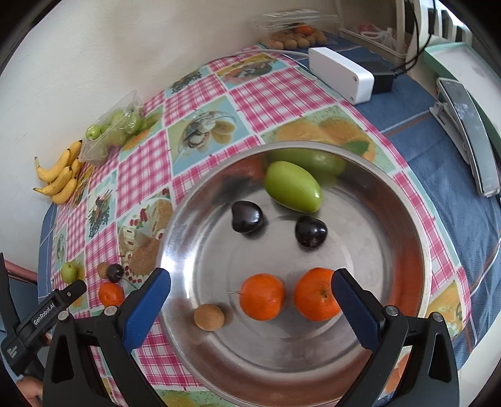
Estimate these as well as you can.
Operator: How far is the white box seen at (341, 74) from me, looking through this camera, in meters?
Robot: The depth is 0.175 m.
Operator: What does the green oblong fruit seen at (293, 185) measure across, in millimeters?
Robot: Around 36 mm across.
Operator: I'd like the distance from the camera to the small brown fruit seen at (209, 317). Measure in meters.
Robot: I'd say 0.144 m.
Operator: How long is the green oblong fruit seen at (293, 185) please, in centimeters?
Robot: About 5.3 cm, I think.
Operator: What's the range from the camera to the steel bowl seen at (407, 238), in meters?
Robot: That's 0.112 m.
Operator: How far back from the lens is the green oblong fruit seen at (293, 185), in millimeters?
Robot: It's 148 mm away.
